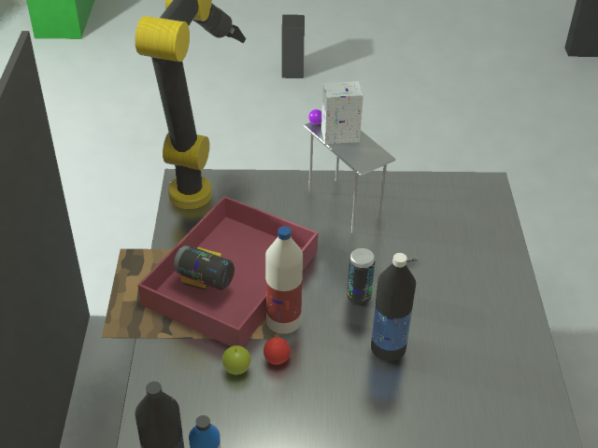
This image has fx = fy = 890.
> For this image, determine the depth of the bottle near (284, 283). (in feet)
6.9 ft.
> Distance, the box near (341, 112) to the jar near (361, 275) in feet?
1.5 ft.
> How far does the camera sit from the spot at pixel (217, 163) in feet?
12.5 ft.
